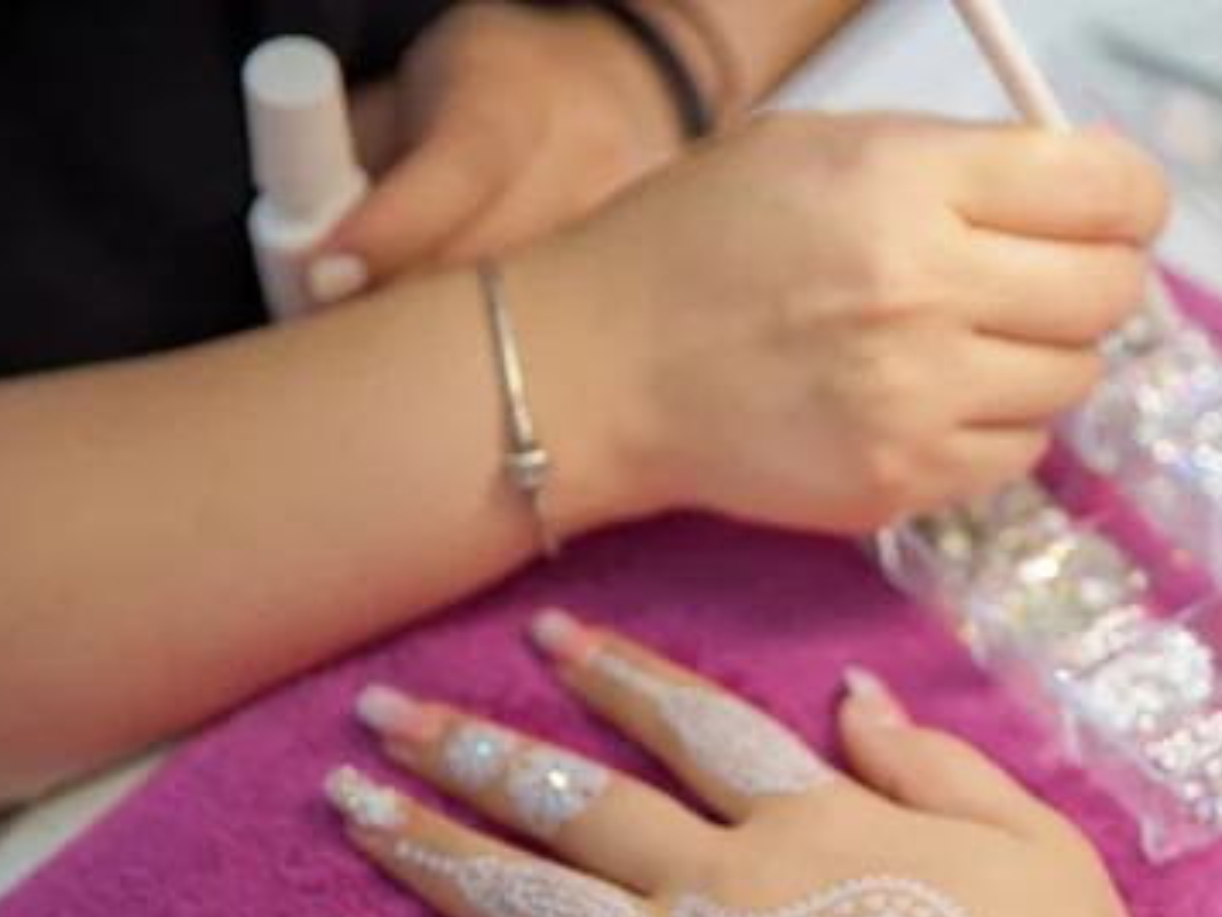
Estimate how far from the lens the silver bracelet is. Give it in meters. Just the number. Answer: 0.603
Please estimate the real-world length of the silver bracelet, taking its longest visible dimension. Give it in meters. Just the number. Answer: 0.059
